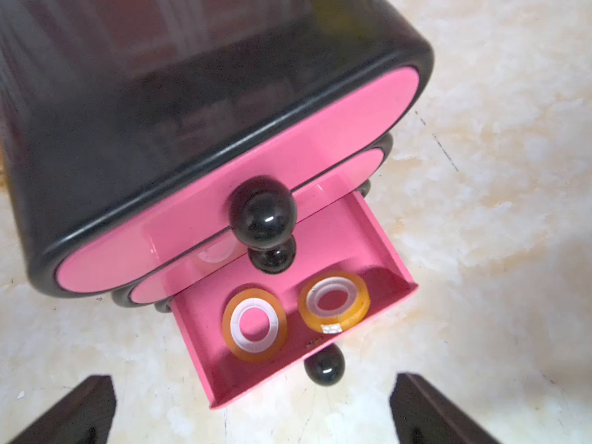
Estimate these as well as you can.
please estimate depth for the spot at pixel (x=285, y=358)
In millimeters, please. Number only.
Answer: 227
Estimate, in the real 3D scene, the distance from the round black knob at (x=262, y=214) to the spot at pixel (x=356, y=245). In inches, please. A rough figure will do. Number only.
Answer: 6
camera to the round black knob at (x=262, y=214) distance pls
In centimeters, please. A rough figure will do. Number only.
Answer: 12
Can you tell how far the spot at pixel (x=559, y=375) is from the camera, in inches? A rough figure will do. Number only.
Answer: 10
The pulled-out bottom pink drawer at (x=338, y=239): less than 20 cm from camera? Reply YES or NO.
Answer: NO
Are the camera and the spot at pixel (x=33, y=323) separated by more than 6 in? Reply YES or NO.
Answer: YES
